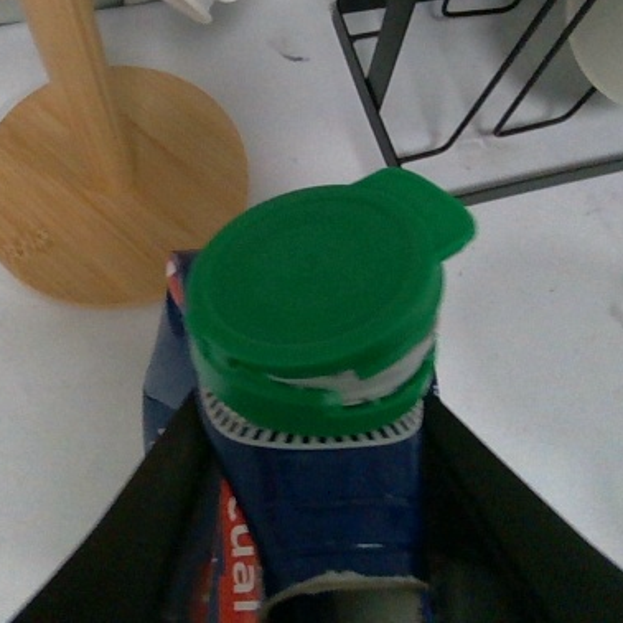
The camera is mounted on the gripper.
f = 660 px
range to the green cap (centimetres): 7.1
gripper opening for the green cap (centimetres): 2.8
